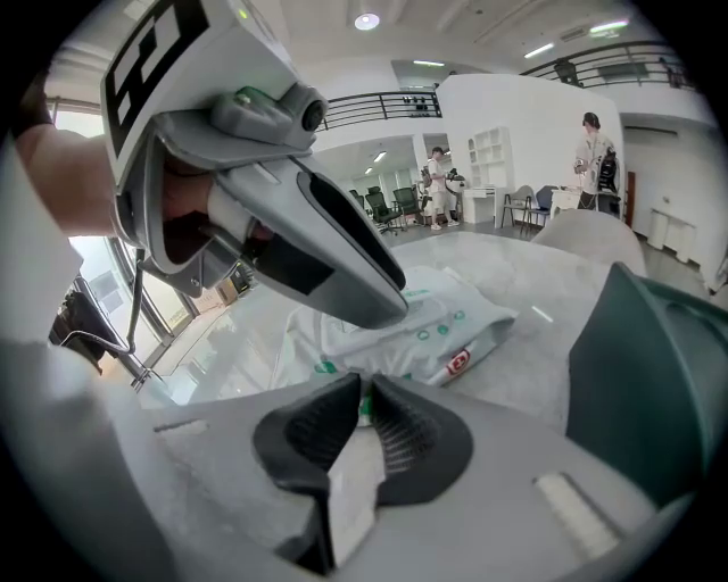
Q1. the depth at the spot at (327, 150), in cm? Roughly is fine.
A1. 349 centimeters

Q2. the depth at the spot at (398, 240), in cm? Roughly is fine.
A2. 338 centimeters

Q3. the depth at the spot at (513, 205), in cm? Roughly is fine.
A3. 237 centimeters

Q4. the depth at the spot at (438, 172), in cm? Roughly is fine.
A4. 314 centimeters

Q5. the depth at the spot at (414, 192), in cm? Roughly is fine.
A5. 382 centimeters

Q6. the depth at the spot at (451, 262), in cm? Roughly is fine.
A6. 29 centimeters

